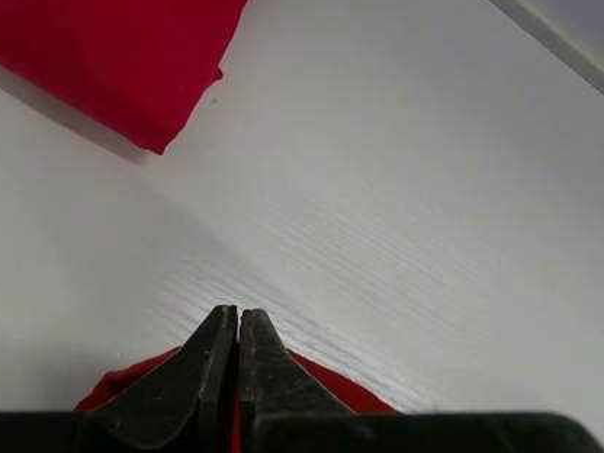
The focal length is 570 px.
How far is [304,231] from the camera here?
1.021ft

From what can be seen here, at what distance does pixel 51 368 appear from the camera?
0.793 ft

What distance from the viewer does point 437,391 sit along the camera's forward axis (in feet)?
1.054

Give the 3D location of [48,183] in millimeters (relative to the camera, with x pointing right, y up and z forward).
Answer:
(-120, 20, 262)

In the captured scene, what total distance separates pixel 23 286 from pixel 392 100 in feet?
0.778

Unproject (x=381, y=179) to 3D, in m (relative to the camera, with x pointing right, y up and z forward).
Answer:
(0.046, 0.027, 0.341)

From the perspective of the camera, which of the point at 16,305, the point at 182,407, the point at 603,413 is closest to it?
the point at 182,407

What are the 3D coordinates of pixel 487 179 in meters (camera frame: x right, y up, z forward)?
(0.118, 0.030, 0.375)

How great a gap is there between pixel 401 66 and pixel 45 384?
276mm

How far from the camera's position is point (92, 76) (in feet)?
0.813

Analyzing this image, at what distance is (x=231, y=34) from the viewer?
0.298 metres

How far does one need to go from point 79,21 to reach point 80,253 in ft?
0.338

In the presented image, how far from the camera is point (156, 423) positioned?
7.2 cm

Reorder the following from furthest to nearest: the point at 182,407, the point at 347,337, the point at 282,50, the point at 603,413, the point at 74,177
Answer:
the point at 603,413 > the point at 282,50 > the point at 347,337 > the point at 74,177 > the point at 182,407

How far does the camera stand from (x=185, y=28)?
27.0 centimetres

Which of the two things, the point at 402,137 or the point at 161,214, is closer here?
the point at 161,214

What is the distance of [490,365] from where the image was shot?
1.118 ft

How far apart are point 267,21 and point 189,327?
183 mm

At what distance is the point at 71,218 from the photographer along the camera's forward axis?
0.860 feet

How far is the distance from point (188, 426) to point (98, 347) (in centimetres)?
20.1

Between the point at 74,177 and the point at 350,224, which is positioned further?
the point at 350,224

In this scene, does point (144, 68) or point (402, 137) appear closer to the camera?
point (144, 68)

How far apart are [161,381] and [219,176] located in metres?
0.216
